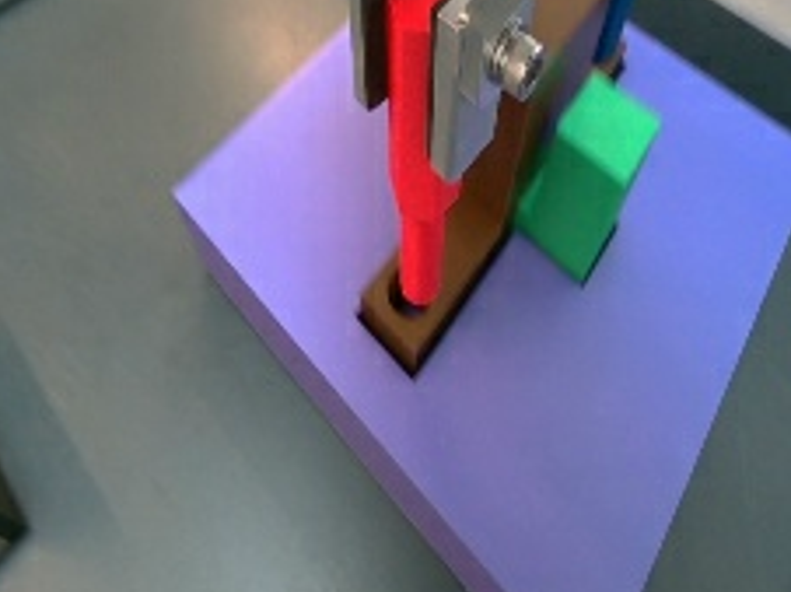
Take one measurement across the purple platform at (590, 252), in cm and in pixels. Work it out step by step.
True span ≈ 24.3 cm
Edge pixels: (353, 450), (757, 114)
Span in the image = sqrt((757 - 353)^2 + (450 - 114)^2) = 525 px
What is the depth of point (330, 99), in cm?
28.5
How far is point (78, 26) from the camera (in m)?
0.383
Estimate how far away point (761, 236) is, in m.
0.253
